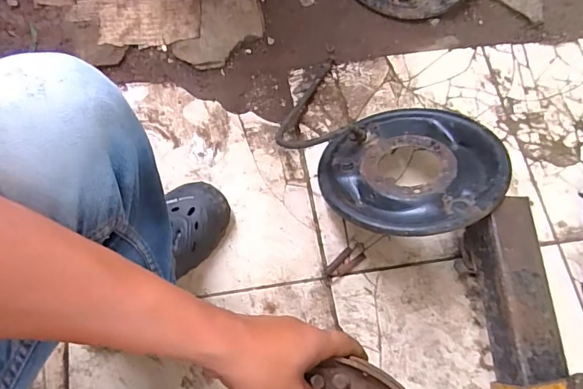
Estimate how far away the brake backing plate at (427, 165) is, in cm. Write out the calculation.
Edge pixels: (317, 172), (512, 172)
True span ~ 30.5 cm
Apparent span = 512 - 317 = 195 px
Focal length ~ 450 px
Distance from the camera = focal length * true span / apparent span = 450 * 30.5 / 195 = 70.4 cm
